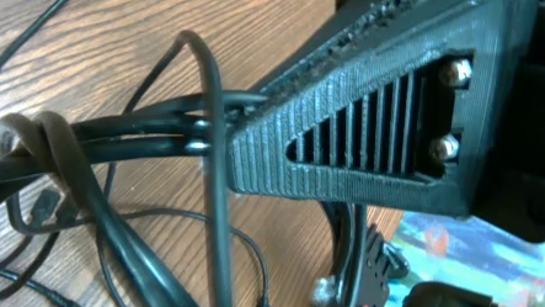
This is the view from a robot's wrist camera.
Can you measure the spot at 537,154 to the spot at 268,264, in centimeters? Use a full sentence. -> The real-world distance between the spot at 537,154 and the spot at 268,264 is approximately 31.6cm.
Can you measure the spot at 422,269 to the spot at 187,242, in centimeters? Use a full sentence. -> The real-world distance between the spot at 422,269 and the spot at 187,242 is approximately 93.0cm.
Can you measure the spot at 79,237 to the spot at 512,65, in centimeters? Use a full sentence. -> The real-world distance between the spot at 79,237 and the spot at 512,65 is approximately 28.1cm.
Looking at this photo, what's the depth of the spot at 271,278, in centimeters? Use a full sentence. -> From where the picture was taken, the spot at 271,278 is about 39.5cm away.
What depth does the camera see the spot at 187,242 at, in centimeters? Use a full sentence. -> Looking through the camera, the spot at 187,242 is about 34.1cm away.
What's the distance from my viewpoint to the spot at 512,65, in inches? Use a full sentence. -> The spot at 512,65 has a depth from the camera of 4.3in.
